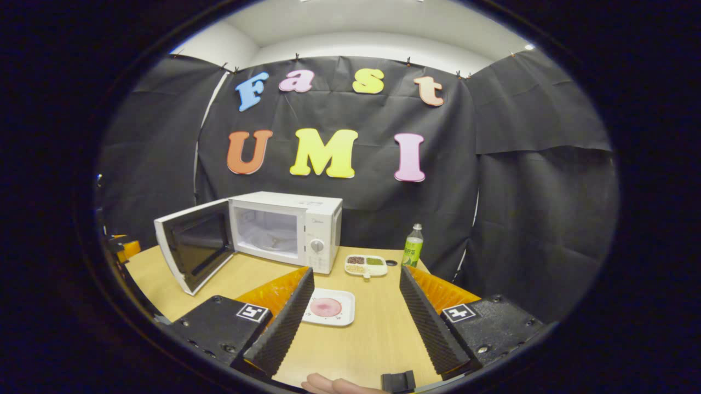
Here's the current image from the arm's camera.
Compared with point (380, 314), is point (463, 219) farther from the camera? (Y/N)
Y.
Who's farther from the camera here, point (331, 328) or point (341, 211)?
point (341, 211)
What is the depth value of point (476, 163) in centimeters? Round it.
82
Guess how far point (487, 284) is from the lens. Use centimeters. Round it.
63
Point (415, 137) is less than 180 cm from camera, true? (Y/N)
Y.
